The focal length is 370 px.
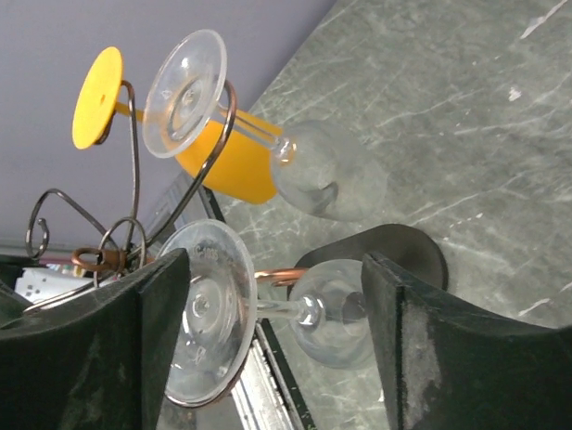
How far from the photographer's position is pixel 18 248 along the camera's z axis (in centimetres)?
67.8

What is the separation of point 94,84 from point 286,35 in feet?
1.439

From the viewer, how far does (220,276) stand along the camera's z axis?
140mm

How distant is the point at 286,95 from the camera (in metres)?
0.612

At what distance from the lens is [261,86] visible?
2.229ft

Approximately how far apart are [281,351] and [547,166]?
15.93 inches

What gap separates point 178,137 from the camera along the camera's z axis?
18.1 cm

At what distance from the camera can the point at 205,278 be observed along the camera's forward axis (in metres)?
0.145

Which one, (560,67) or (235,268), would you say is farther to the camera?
(560,67)

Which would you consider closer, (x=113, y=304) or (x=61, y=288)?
(x=113, y=304)

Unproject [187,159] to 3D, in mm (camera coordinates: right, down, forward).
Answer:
(-81, -46, 302)

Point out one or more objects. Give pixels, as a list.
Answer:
- clear wine glass (331, 316)

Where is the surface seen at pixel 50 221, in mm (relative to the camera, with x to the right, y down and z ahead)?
(-463, 13, 717)

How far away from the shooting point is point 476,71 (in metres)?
0.416

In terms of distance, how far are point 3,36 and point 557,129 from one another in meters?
0.654

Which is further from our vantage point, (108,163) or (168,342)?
(108,163)

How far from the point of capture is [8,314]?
283 mm

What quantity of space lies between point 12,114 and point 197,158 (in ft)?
1.380
